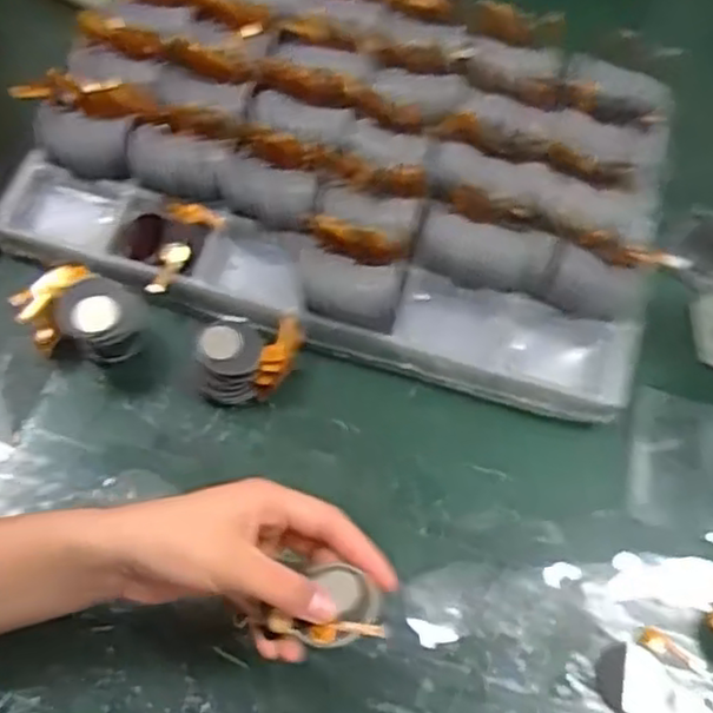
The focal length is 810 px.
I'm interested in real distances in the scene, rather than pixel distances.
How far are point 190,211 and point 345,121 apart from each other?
0.13 meters

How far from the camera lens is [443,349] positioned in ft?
1.92

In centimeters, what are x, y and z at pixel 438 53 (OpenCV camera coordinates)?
(6.2, -23.0, 63.1)

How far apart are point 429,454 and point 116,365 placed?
0.22 metres

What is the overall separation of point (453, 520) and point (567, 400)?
112 millimetres

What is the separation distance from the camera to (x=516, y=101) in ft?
2.08

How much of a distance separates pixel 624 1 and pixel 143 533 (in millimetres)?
729

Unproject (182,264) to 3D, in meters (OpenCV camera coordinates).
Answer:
(-0.122, -0.064, 0.559)

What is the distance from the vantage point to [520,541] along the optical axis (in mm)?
524

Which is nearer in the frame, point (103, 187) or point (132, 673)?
point (132, 673)

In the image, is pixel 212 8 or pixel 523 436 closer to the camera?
pixel 523 436

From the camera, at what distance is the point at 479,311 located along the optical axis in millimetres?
581

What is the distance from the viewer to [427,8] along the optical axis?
2.187 feet

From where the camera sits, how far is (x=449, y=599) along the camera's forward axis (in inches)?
19.62

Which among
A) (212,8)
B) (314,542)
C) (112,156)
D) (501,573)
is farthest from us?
(212,8)

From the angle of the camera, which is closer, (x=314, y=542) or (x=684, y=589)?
(x=314, y=542)

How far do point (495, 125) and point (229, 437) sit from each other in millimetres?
301

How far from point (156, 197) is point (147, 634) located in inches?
12.07

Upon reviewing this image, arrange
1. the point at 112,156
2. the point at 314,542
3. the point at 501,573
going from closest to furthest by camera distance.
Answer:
the point at 314,542, the point at 501,573, the point at 112,156

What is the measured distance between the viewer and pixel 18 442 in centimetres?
51.1

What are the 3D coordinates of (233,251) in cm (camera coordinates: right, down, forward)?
(-8.8, -7.5, 58.0)

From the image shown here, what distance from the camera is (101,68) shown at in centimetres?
61.3

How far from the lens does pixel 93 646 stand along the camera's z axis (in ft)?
1.50
